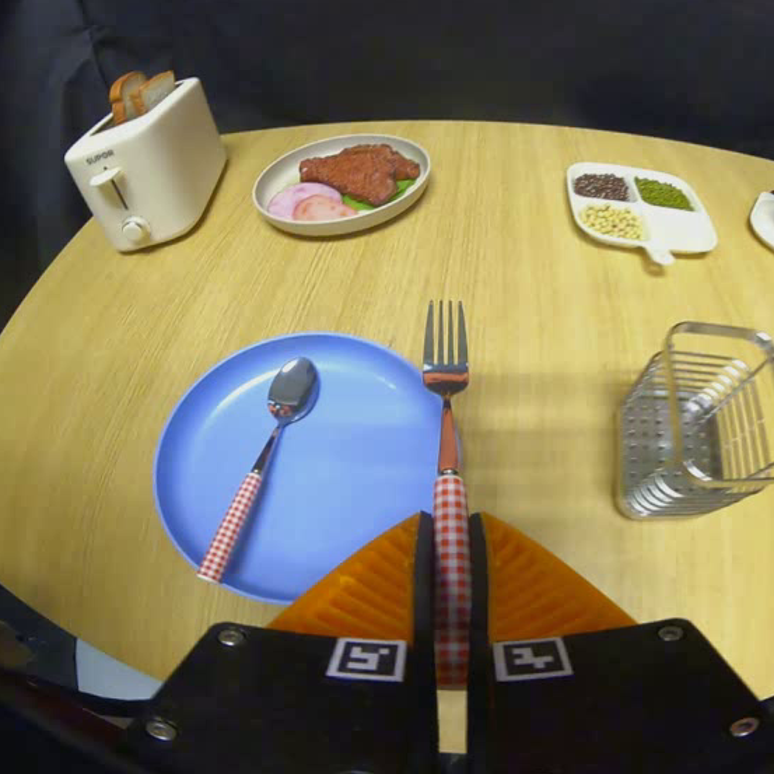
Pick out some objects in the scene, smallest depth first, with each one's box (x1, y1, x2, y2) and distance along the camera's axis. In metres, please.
blue plate: [154, 333, 441, 603], 0.278 m
spoon with checkered handle: [196, 357, 318, 582], 0.297 m
white toaster: [64, 78, 227, 252], 0.359 m
white divided plate: [565, 162, 718, 265], 0.404 m
brown cooked meat: [300, 153, 396, 207], 0.453 m
white divided plate: [253, 134, 431, 237], 0.481 m

